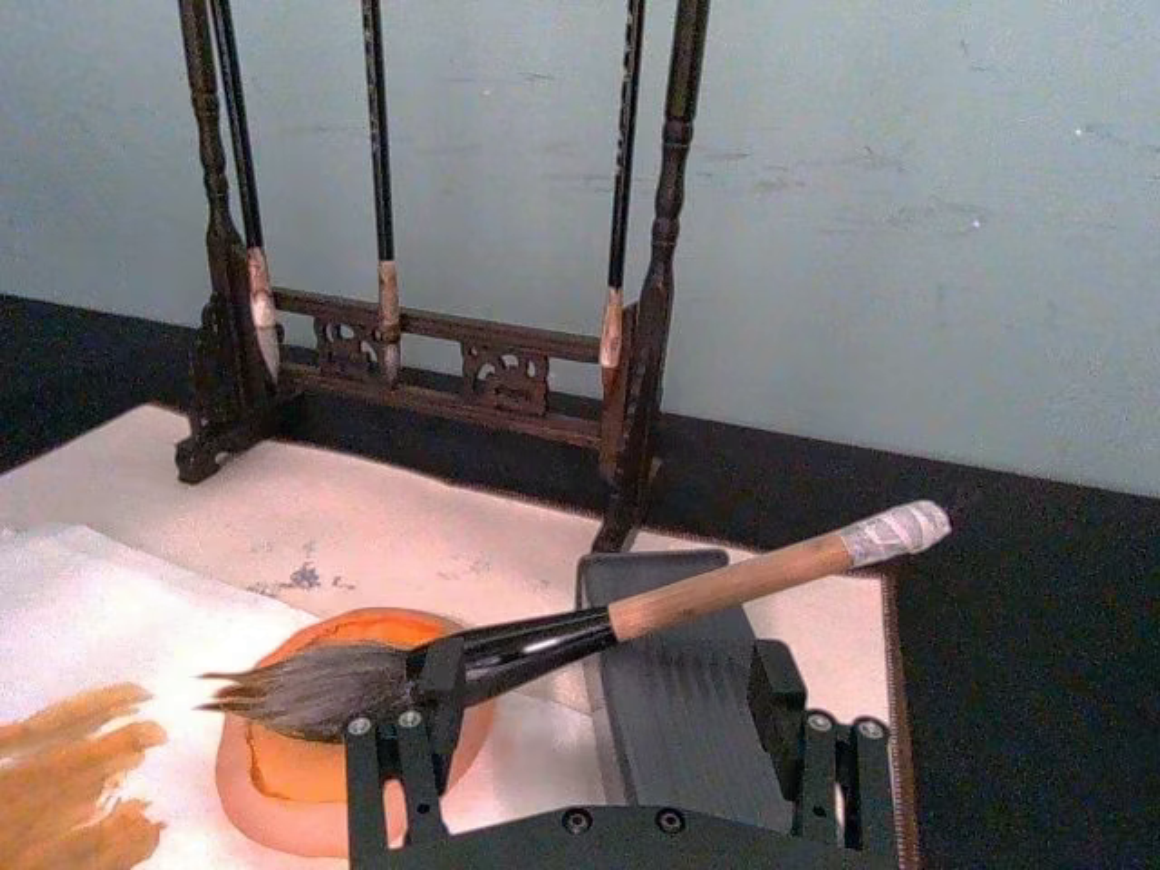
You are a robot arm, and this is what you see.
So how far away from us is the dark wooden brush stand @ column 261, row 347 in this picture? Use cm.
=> Close to 40.4 centimetres.
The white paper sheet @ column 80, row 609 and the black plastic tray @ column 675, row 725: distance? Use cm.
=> Looks like 26.9 centimetres.
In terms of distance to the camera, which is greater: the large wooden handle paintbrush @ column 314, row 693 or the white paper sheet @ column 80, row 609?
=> It's the white paper sheet.
